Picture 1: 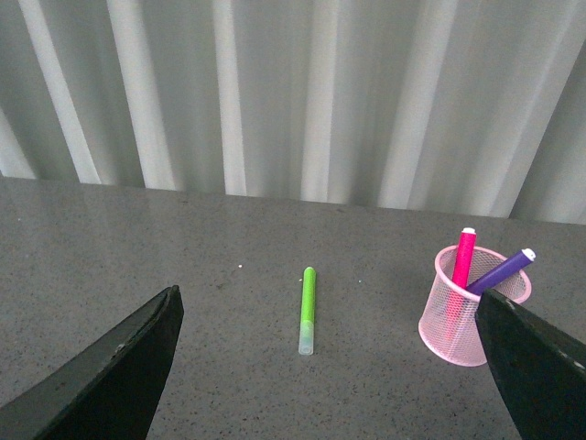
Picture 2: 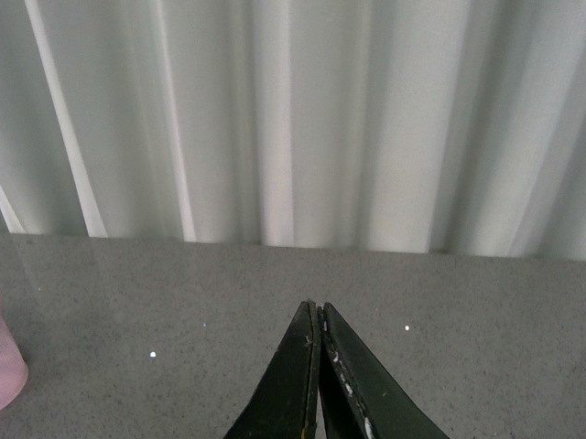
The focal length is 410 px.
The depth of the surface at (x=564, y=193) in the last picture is 60.3 cm.
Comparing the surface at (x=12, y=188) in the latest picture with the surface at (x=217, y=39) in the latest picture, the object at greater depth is the surface at (x=12, y=188) in the latest picture.
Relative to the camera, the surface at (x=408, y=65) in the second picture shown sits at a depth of 50.7 cm.
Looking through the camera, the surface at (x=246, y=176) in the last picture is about 63.2 cm away.
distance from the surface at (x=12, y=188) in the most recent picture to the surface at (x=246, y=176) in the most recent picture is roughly 37.5 cm
